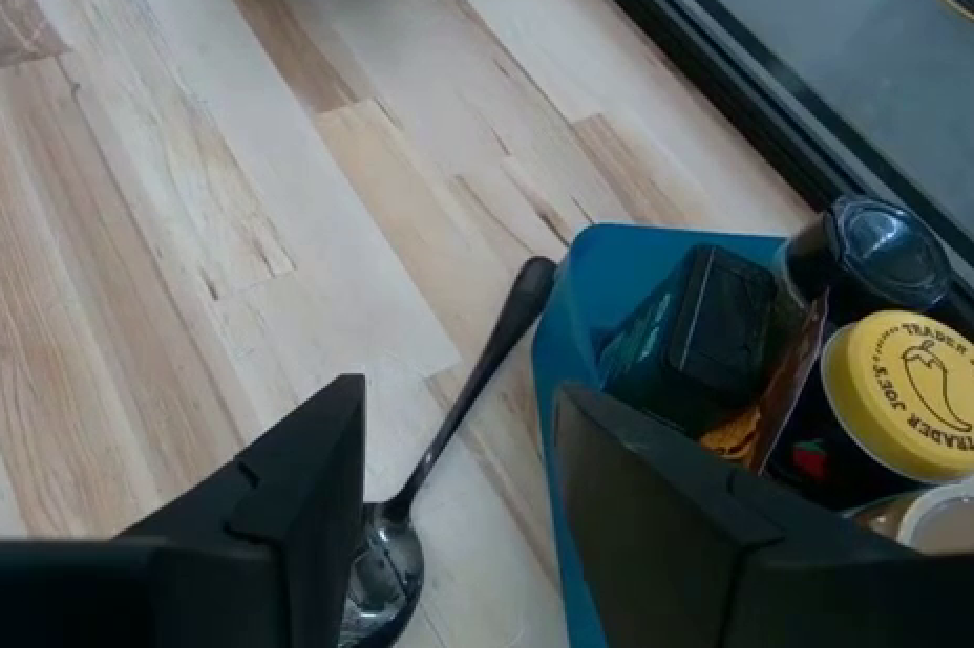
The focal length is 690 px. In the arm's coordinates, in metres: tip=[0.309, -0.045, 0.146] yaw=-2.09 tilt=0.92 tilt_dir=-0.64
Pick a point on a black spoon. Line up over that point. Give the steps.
Black spoon: at (387, 563)
Spot straight below the gripper: (367, 564)
Offset right in the picture ≈ 0.007 m
Offset up in the picture ≈ 0.002 m
Picture right, in the arm's axes = (cos(yaw), sin(yaw)) = (cos(-2.09), sin(-2.09)) = (-0.496, -0.868)
Picture up, in the arm's axes = (-sin(yaw), cos(yaw)) = (0.868, -0.496)
Move = offset right × picture right + offset up × picture up = 0.007 × (-0.496, -0.868) + 0.002 × (0.868, -0.496) = (-0.002, -0.007) m
Target = tip + move = (0.309, -0.045) + (-0.002, -0.007) = (0.307, -0.052) m
Length of the move = √((-0.002)² + (-0.007)²) = 0.007 m
Lined up to begin with (within 0.02 m)? 0.007 < 0.02, so yes
